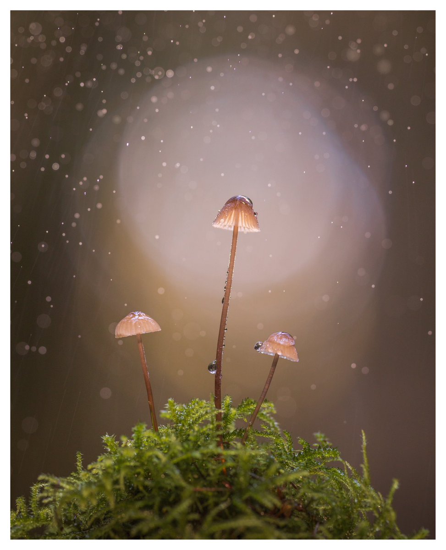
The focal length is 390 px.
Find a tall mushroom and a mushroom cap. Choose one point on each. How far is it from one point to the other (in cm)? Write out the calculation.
Tall mushroom: at (231, 221), depth ≈ 7.6 cm
Mushroom cap: at (237, 215), depth ≈ 7.4 cm
Gap across the image ≈ 0.2 cm
Depth gap = 7.6 − 7.4 = 0.2 cm
Straight-line distance = √(gap across the image² + depth gap²) = √(0.2² + 0.2²) = 0.3 cm
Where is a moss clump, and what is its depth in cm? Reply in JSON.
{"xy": [209, 486], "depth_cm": 5.5}
